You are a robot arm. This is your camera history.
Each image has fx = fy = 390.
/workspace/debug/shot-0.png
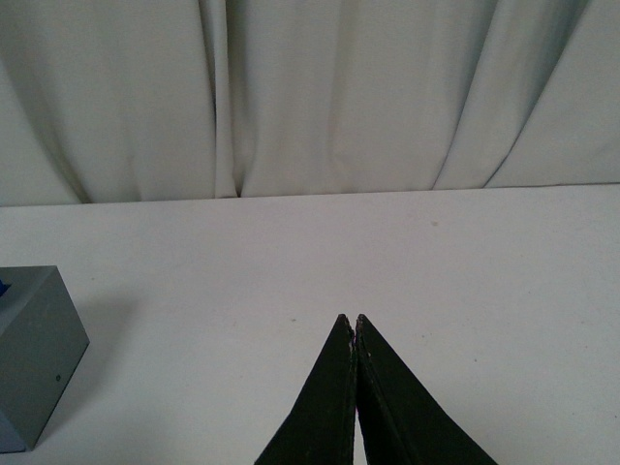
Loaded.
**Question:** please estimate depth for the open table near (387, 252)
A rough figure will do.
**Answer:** 449mm

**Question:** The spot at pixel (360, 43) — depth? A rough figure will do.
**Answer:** 433mm

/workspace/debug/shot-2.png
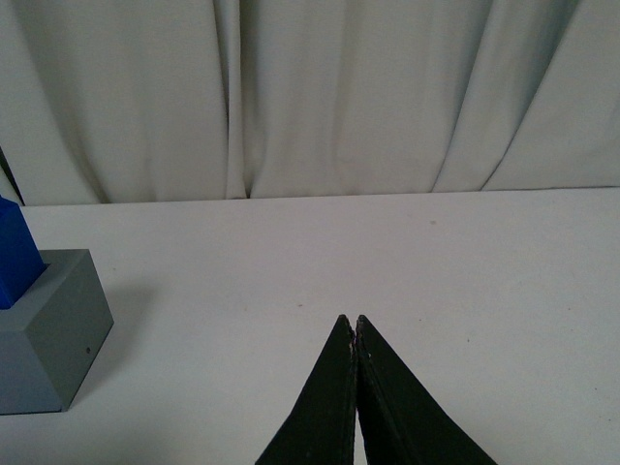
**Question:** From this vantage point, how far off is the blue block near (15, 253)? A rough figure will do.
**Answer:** 257mm

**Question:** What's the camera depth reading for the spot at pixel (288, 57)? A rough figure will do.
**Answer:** 456mm

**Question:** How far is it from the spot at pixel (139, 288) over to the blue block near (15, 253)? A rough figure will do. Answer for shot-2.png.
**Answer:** 156mm

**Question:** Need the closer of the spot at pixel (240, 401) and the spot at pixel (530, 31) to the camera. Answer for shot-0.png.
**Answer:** the spot at pixel (240, 401)

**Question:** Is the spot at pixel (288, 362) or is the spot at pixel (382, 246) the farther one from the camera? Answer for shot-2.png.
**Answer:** the spot at pixel (382, 246)

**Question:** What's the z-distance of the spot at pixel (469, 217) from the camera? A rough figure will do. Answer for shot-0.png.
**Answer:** 517mm

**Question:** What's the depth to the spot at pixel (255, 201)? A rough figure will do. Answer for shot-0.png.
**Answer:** 556mm

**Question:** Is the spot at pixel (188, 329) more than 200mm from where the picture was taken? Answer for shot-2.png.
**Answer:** yes

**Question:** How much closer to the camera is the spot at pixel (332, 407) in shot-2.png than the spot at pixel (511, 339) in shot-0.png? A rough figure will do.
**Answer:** 269mm

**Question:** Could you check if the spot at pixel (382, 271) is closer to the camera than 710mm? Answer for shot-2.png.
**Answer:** yes

